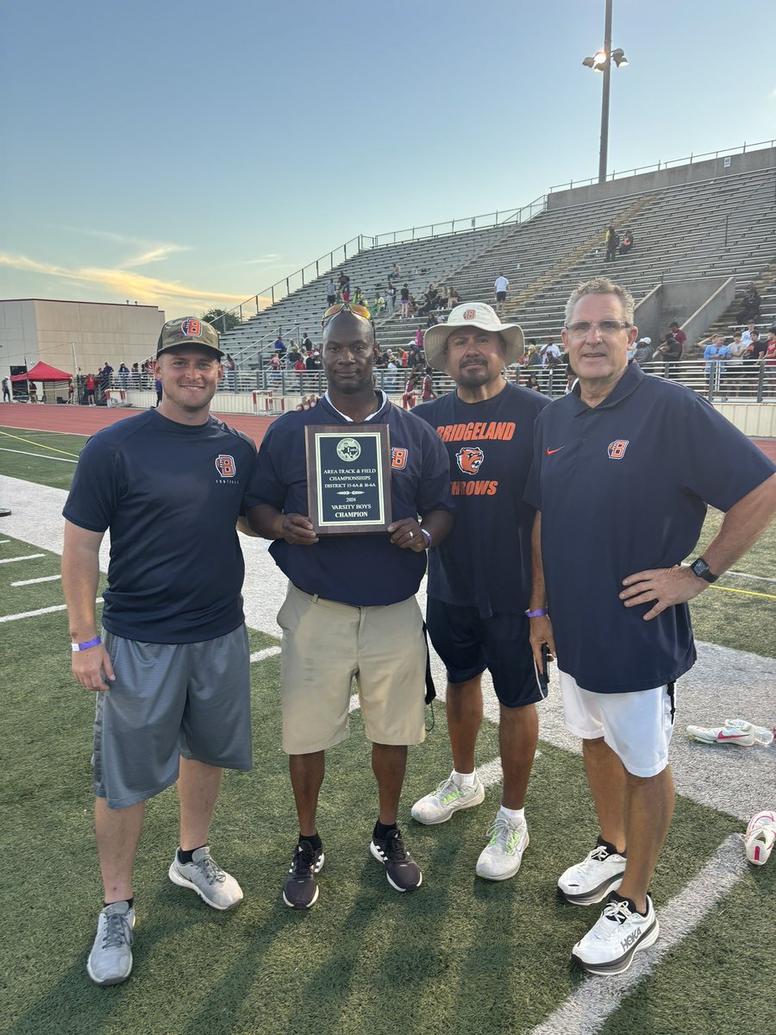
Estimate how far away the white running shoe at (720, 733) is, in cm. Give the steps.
Edges: (686, 730), (754, 734)
Physical size across the view ≈ 33.6 cm
Apparent size = √((754 - 686)² + (734 - 730)²) = 68 px
Focal length ≈ 720 px
Distance = focal length · physical size / apparent size = 720 · 33.6 / 68 = 355.8 cm
